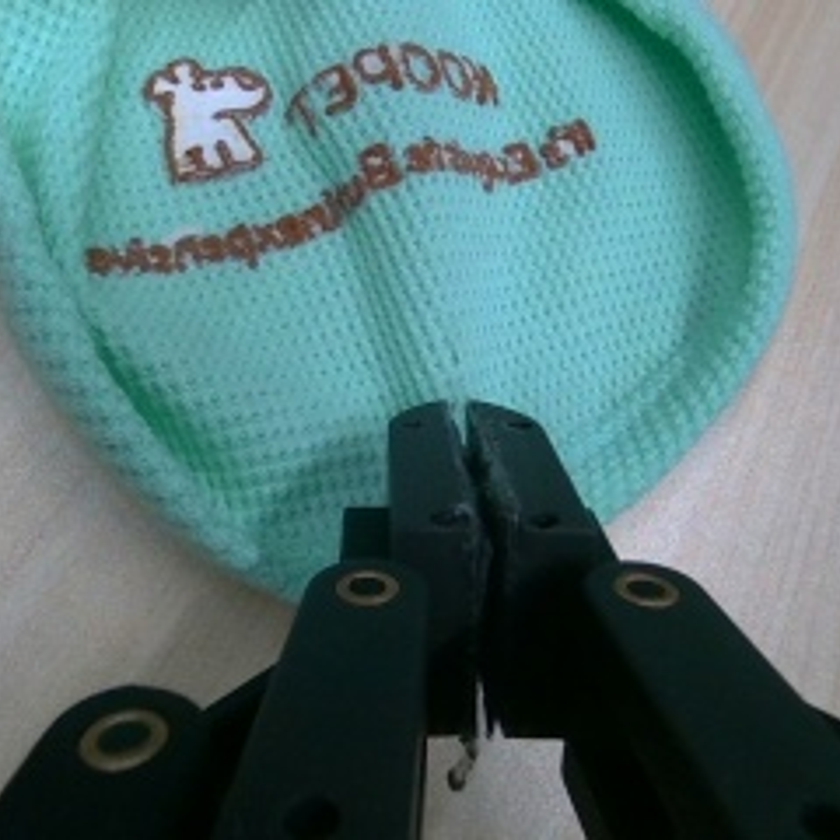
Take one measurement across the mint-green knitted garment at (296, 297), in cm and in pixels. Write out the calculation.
True size ≈ 11.6 cm
Edge pixels: (1, 297), (785, 297)
Apparent size = 785 − 1 = 784 px
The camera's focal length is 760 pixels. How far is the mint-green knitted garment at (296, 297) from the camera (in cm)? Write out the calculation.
Depth = focal length × true size / apparent size = 760 × 11.6 / 784 = 11.2 cm
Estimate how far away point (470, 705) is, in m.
0.076
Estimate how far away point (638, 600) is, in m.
0.068
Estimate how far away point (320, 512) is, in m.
0.096
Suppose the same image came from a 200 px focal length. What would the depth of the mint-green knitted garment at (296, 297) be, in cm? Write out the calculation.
Depth = focal length × true size / apparent size = 200 × 11.6 / 784 = 3.0 cm
